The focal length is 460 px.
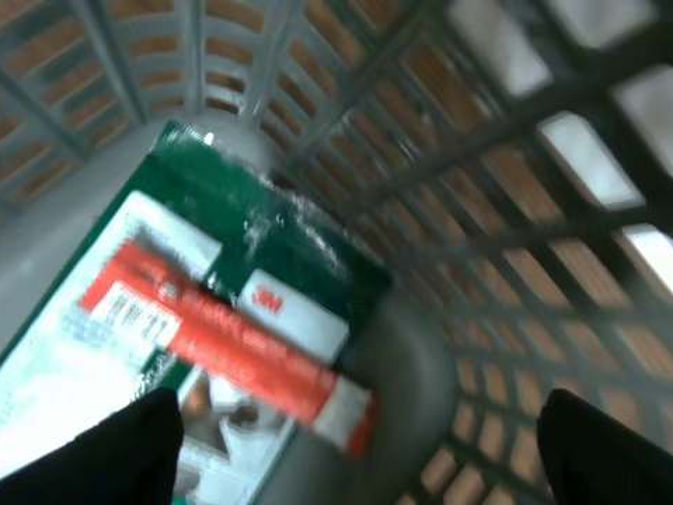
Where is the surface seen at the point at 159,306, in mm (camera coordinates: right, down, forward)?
(-85, 26, 224)

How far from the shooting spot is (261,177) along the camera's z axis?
24.3cm

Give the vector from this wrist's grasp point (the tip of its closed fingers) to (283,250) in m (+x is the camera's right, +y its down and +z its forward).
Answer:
(-0.031, -0.035, 0.148)

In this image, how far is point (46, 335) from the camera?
211 millimetres

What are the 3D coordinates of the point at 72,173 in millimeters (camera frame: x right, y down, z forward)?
(-117, -35, 205)

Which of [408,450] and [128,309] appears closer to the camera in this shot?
[128,309]

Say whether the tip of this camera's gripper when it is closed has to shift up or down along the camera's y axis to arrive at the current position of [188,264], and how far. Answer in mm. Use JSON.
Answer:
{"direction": "up", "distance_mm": 28}

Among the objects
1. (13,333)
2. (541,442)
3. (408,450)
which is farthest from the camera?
(408,450)

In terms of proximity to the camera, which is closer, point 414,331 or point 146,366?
point 146,366

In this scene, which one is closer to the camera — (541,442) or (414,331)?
(541,442)

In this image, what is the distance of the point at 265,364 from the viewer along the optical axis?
0.769 feet

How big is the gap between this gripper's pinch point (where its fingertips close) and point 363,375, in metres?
0.160

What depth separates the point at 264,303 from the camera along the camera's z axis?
23.8cm

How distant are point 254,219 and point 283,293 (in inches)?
1.64

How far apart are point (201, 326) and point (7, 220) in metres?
0.092

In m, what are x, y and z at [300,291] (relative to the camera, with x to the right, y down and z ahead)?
(-0.019, 0.021, 0.244)

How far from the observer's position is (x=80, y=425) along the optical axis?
21.1cm

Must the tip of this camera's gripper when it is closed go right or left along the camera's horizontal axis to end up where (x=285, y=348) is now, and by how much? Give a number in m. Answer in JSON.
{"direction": "left", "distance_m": 0.030}

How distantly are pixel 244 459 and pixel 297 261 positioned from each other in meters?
0.104

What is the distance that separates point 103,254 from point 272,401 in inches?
4.29

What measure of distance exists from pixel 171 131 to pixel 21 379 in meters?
0.133

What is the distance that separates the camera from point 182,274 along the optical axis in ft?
0.749

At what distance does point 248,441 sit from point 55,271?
12.3cm

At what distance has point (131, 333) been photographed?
0.721ft

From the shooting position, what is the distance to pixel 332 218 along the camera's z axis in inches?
9.91

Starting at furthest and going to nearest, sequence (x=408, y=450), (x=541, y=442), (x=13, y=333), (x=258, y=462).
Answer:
(x=408, y=450) → (x=258, y=462) → (x=13, y=333) → (x=541, y=442)

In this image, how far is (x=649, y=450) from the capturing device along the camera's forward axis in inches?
2.50
